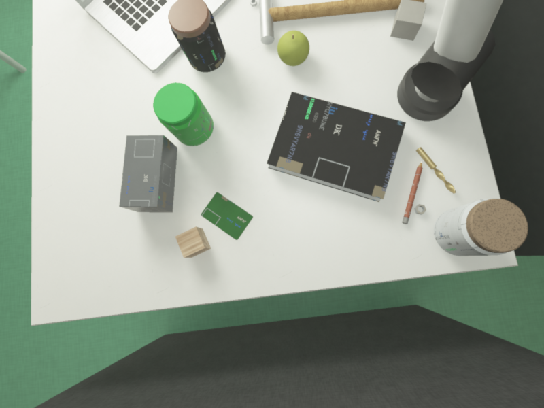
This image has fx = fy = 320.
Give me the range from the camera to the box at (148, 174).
556 millimeters
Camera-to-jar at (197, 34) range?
546 millimeters
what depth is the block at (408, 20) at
584 millimeters
